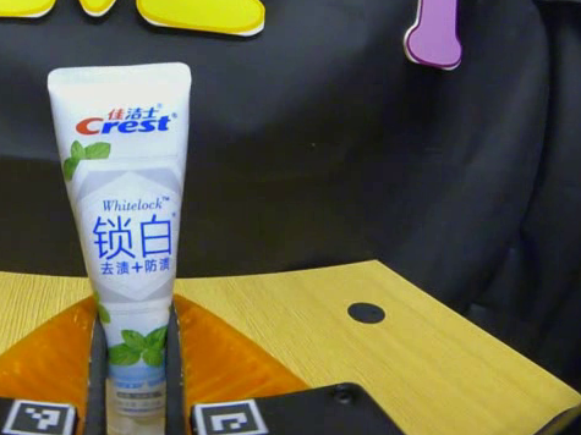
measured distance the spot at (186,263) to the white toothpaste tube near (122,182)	42.5 centimetres.
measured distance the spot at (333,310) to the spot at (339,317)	1.5 centimetres.
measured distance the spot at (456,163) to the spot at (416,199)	12.3 centimetres.
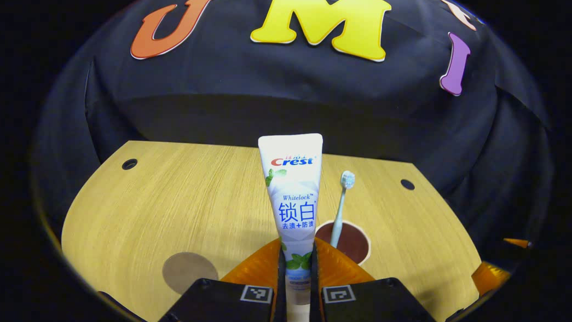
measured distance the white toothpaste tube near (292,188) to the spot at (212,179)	34.2 centimetres.
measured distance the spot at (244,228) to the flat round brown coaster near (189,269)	13.6 centimetres.
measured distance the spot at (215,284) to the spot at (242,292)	1.6 centimetres.
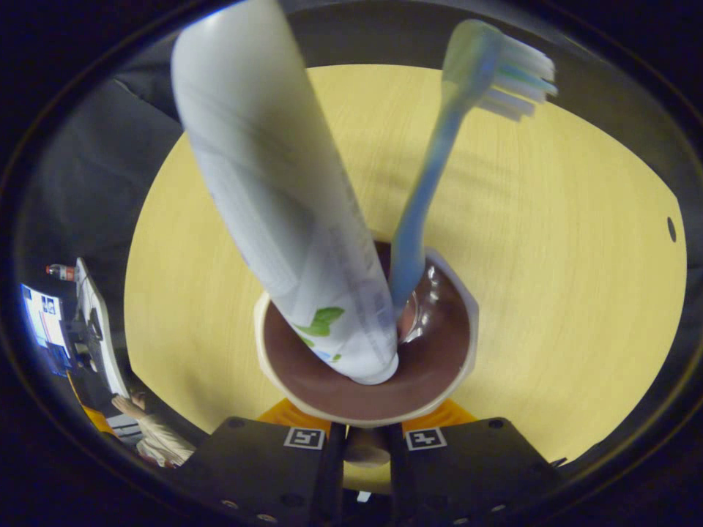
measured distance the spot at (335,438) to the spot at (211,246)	26.9 centimetres.
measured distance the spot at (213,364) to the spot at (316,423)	24.2 centimetres.
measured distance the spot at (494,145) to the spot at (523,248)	14.0 centimetres.
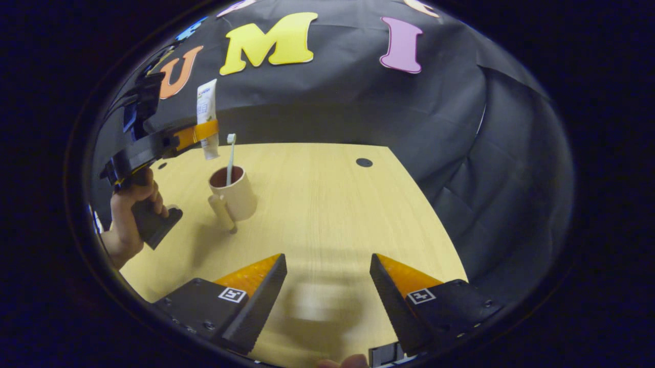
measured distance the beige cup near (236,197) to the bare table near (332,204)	20.6 centimetres.
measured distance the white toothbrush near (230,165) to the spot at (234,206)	9.1 centimetres.
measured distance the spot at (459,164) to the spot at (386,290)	77.7 centimetres.
